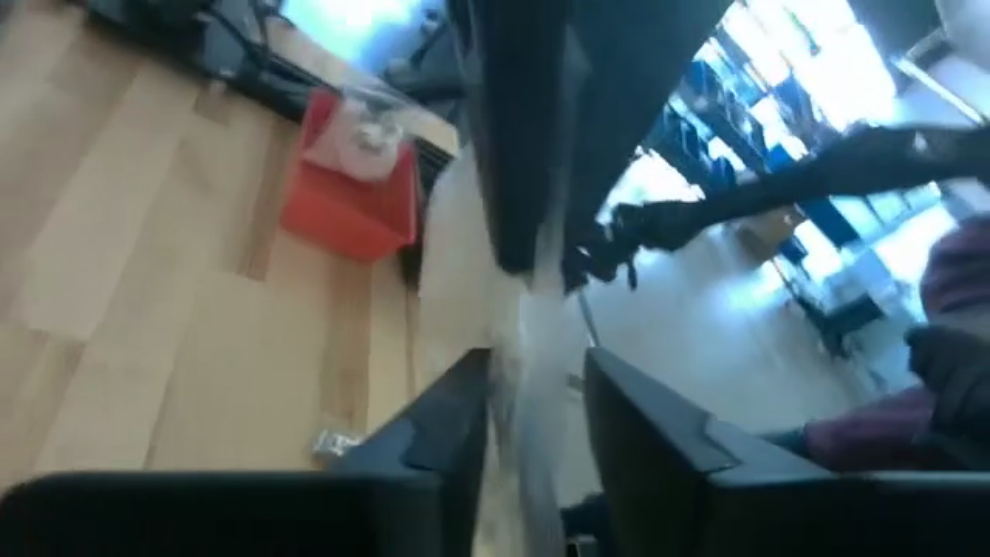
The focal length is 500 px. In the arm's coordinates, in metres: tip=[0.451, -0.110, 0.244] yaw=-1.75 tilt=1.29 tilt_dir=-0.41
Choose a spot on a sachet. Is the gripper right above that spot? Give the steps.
Sachet: pixel (532, 395)
Where the gripper would land: below the picture
Offset right in the picture ≈ -0.009 m
Offset up in the picture ≈ -0.014 m (measured parallel to the ground, though from here the point appears above the landing spot)
Picture right, in the arm's axes = (cos(yaw), sin(yaw)) = (cos(-1.75), sin(-1.75)) = (-0.178, -0.984)
Picture up, in the arm's axes = (-sin(yaw), cos(yaw)) = (0.984, -0.178)
Move = offset right * picture right + offset up * picture up = -0.009 * (-0.178, -0.984) + (-0.014) * (0.984, -0.178) = (-0.012, 0.011) m
New position = tip + move = (0.451, -0.110) + (-0.012, 0.011) = (0.439, -0.099) m
Distance to move = sqrt((-0.012)^2 + 0.011^2) = 0.016 m
Lined up (within 0.02 m)? 0.016 < 0.02, so yes
